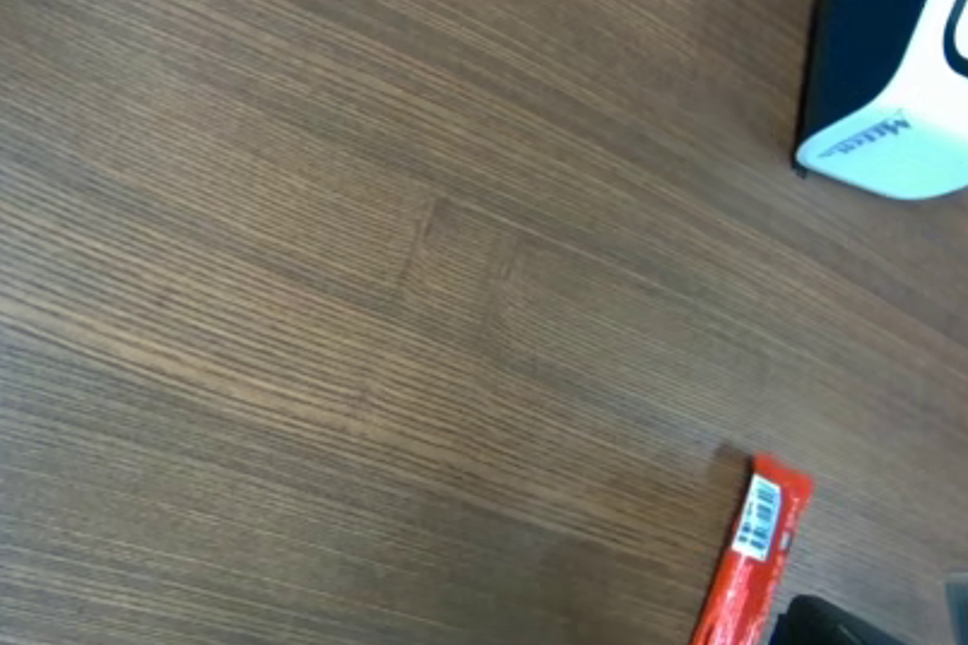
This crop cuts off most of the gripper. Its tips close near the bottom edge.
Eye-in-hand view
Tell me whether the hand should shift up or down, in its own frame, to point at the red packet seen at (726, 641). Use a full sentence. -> For pointing at the red packet seen at (726, 641), the required vertical shift in the end effector's frame is down.
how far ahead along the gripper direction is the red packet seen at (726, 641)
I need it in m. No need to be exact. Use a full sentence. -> The red packet seen at (726, 641) lies ahead of the gripper tips, along the gripper axis, by 0.17 metres.
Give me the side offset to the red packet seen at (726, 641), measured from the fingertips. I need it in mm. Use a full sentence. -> The left/right gap between the gripper fingers and the red packet seen at (726, 641) measures 143 millimetres right.
